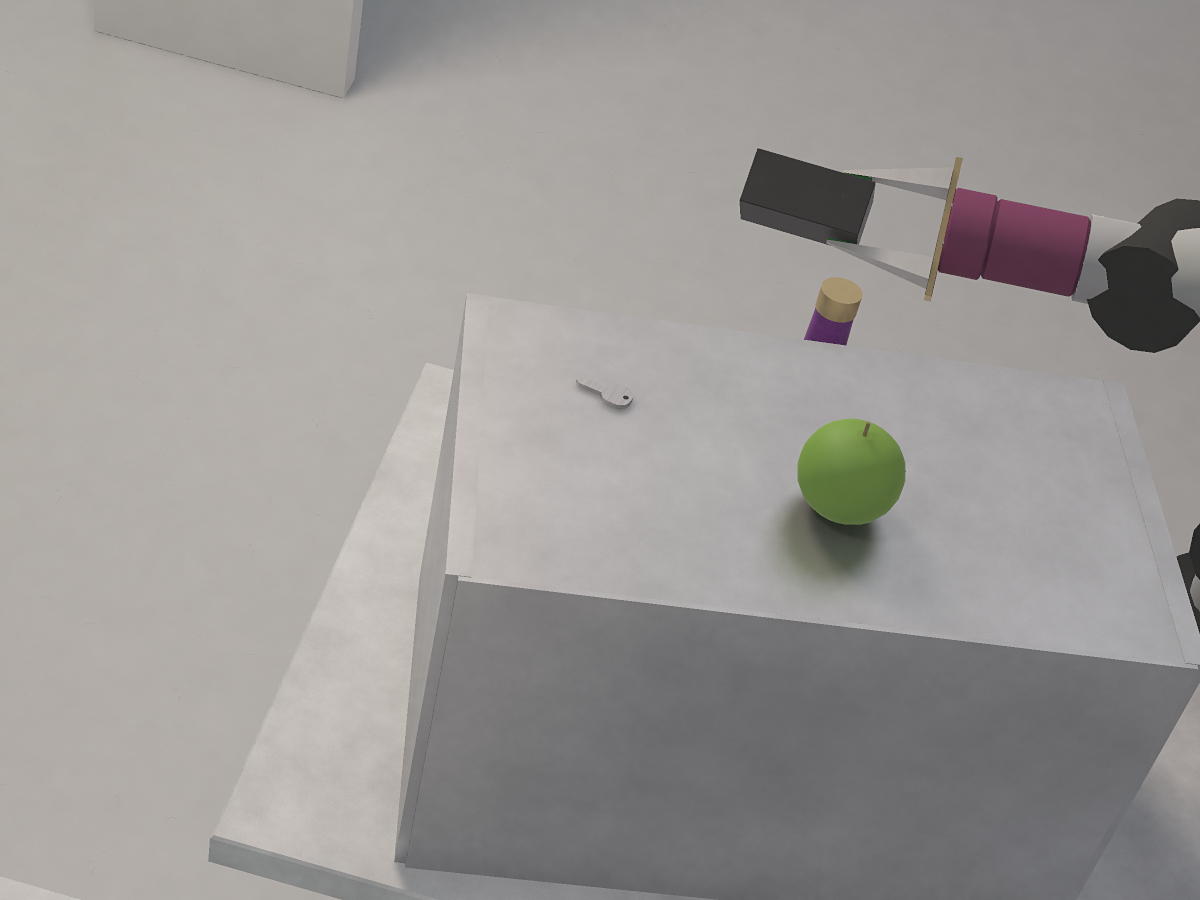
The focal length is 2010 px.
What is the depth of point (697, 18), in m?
3.912
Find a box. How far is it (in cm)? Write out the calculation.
Location: (805, 199)
Edge pixels: (746, 183), (867, 218)
Size in the image = sqrt((867 - 746)**2 + (218 - 183)**2) = 126 px
Physical size ~ 10.6 cm
Distance from the camera = focal length * physical size / size in the image = 2010 * 10.6 / 126 = 169.1 cm
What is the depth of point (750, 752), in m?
1.278
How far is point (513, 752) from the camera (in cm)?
127.8
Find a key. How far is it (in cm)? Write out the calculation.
Location: (609, 393)
Edge pixels: (578, 377), (630, 403)
Size in the image = sqrt((630 - 578)**2 + (403 - 377)**2) = 58 px
Physical size ~ 3.9 cm
Distance from the camera = focal length * physical size / size in the image = 2010 * 3.9 / 58 = 135.2 cm
